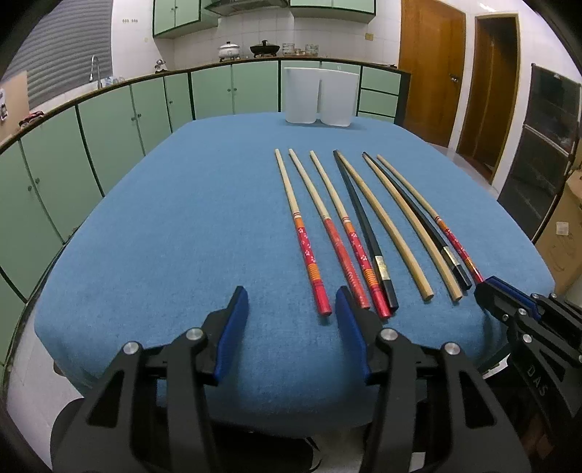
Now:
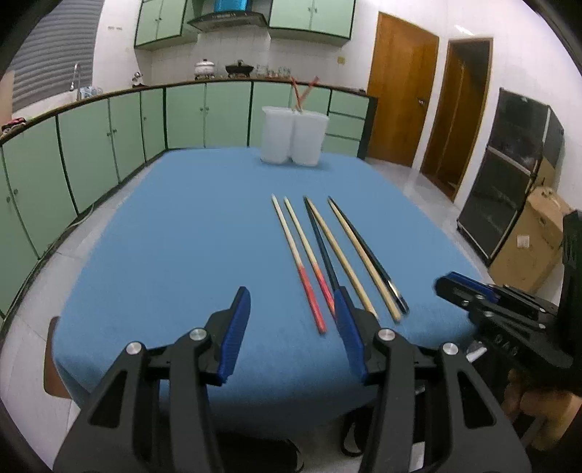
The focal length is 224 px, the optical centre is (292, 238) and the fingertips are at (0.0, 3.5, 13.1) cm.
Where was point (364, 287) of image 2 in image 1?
[414, 254]
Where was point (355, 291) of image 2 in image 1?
[403, 259]
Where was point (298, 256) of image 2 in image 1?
[324, 209]
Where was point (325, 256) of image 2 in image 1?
[359, 213]
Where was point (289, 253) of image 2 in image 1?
[313, 209]
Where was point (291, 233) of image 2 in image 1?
[316, 187]
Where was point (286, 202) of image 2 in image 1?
[311, 155]
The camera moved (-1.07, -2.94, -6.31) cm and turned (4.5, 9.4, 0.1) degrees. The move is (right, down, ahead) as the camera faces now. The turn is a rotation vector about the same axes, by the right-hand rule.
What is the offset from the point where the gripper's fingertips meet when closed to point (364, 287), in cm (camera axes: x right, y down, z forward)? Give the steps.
Same point in image 1: (414, 254)
Lens distortion: too large to triangulate
Estimated depth ≈ 23.6 cm
Right of the camera ≈ 8.0 cm
Down from the camera ≈ 5.4 cm
Offset = (right, down, depth) - fingertips = (8.0, 5.4, 23.6) - (0.0, 3.5, 13.1) = (8.0, 1.9, 10.5) cm
Between the fingers? no
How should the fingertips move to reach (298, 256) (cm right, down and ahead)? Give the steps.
Same point in image 1: (324, 209)
Lens distortion: small
With the camera's turn undone = (324, 209) rotated by (-4.5, -9.4, -0.1) degrees = (287, 227)
Parallax in y = 227 - 256 = -29 px
Pixels from centre = 227 - 238 = -11 px
Depth = (focal length × move down - pixels from centre × move ahead) / parallax = (224 × (-2.94) - (-11) × (-6.31)) / (-29) = (-658.56 - 69.41) / (-29) = -727.97 / (-29) = 25.1 cm
Right of the camera = (x - centre x) × depth / focal length = (298 - 292) × 25.1 / 224 = 0.7 cm
Down from the camera = (y - centre y) × depth / focal length = (256 - 238) × 25.1 / 224 = 2.0 cm
Offset = (right, down, depth) - fingertips = (0.7, 2.0, 25.1) - (0.0, 3.5, 13.1) = (0.7, -1.5, 12.0) cm
Between the fingers? no
